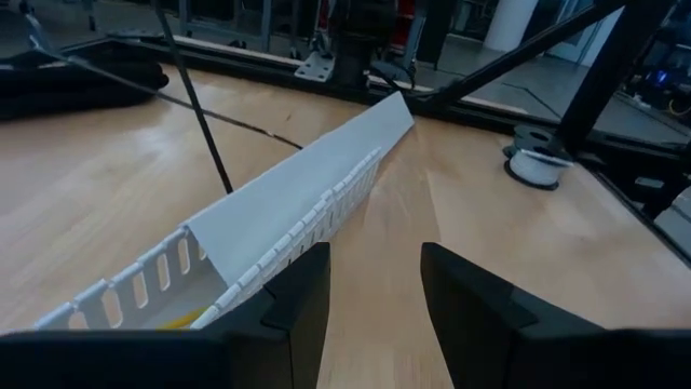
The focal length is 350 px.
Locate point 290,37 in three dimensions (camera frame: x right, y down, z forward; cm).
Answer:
(-51.4, -145.0, 315.2)

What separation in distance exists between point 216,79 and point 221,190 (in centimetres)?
29.6

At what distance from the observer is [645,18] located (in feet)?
1.458

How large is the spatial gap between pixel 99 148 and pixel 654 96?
493.7cm

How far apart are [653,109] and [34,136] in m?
4.902

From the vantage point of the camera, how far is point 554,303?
0.255 m

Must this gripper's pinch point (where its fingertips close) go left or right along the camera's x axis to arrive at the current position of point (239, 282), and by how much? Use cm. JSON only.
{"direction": "left", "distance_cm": 5.9}

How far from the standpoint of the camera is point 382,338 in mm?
203

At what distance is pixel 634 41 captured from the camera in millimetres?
459

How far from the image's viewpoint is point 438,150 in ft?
1.479

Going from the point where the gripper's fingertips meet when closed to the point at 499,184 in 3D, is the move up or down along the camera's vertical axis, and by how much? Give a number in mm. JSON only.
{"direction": "up", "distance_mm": 35}

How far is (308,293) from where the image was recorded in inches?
2.81

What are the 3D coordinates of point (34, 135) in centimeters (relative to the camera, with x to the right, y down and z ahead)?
(-28.0, -5.5, 30.9)

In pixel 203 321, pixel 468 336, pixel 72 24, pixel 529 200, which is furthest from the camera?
pixel 72 24

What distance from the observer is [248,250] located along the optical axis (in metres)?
0.187

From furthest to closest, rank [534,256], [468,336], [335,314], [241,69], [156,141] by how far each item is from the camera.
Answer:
[241,69]
[156,141]
[534,256]
[335,314]
[468,336]

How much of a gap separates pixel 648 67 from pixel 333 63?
4.763 metres

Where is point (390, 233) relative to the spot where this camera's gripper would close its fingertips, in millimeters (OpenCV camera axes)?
(25, 11, 178)

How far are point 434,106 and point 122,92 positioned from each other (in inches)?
16.24

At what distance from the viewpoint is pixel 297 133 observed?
1.363 ft

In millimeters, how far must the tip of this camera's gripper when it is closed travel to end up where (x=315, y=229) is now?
124

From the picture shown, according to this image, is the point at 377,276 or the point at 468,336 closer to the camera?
the point at 468,336

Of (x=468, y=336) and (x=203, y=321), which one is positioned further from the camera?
(x=203, y=321)

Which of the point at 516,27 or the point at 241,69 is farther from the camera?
the point at 516,27

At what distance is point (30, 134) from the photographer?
30.9 cm

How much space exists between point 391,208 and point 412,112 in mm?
273

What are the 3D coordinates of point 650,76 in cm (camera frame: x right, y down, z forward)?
(327.2, -131.3, 374.2)
